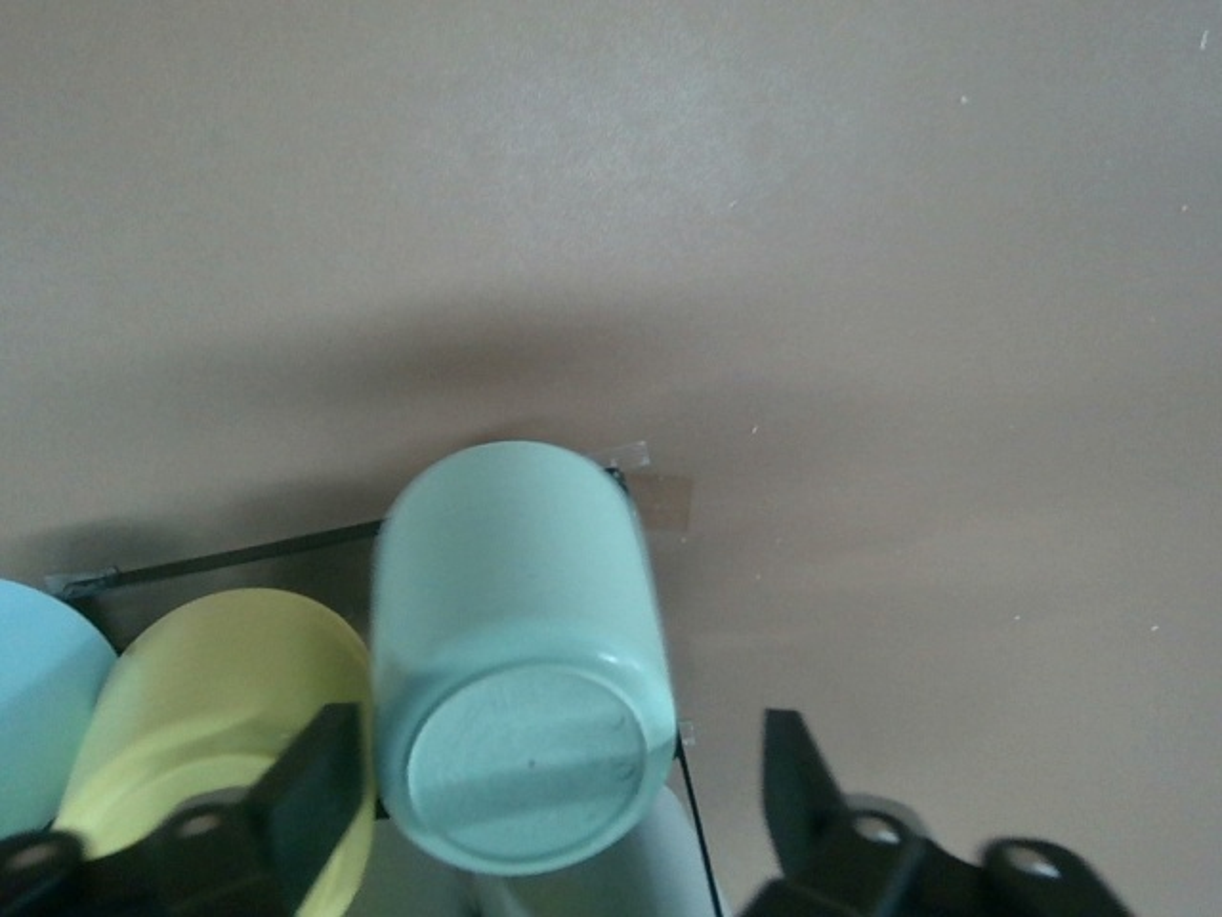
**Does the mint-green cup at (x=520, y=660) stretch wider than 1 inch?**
yes

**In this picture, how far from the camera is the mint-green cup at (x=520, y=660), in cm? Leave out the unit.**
14.0

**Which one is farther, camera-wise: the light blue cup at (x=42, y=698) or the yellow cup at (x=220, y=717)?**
light blue cup

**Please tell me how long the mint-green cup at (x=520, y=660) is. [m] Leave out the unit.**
0.103

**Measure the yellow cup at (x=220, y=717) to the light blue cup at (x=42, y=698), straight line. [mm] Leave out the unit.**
64

